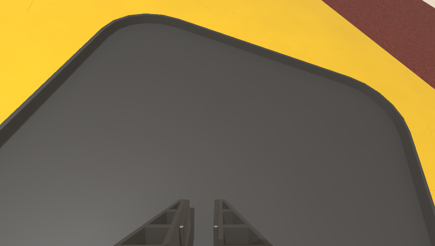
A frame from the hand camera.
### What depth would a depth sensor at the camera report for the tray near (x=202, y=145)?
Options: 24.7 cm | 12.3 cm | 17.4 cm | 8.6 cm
17.4 cm

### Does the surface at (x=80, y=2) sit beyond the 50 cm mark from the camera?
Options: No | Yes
No

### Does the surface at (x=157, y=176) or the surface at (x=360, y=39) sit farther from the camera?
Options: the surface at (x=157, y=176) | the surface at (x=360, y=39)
the surface at (x=360, y=39)

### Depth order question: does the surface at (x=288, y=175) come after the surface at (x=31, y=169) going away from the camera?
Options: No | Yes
Yes

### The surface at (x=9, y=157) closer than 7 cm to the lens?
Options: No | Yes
No

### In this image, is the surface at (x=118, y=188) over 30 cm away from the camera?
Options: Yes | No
No

